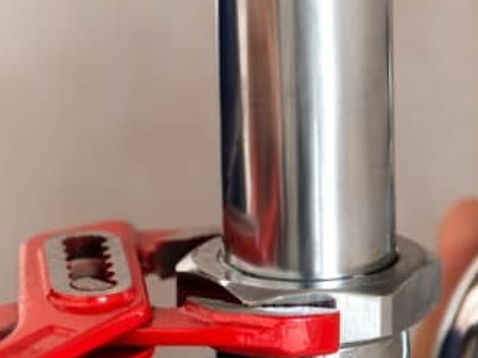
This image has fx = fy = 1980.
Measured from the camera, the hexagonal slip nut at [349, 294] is 35 cm away.
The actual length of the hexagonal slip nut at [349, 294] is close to 5 cm.
